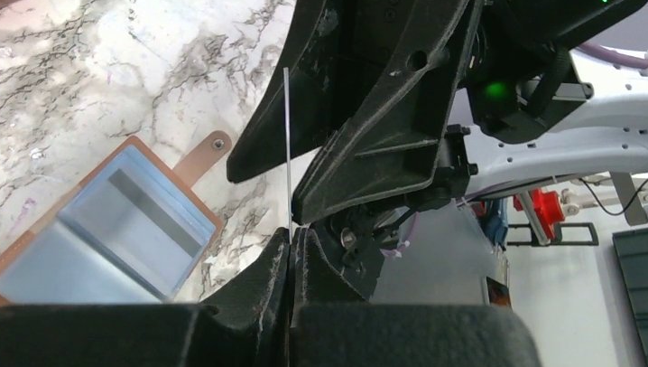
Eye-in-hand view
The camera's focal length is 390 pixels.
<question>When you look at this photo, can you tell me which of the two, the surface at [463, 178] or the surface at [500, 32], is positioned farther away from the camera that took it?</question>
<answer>surface at [463, 178]</answer>
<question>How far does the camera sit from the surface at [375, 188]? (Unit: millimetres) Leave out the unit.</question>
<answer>189</answer>
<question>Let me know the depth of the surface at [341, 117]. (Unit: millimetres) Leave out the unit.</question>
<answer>213</answer>
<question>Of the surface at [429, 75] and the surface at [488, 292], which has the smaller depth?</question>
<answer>surface at [429, 75]</answer>
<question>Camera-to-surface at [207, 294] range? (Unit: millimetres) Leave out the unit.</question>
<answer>312</answer>
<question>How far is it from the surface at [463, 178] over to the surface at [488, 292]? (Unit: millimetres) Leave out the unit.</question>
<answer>490</answer>
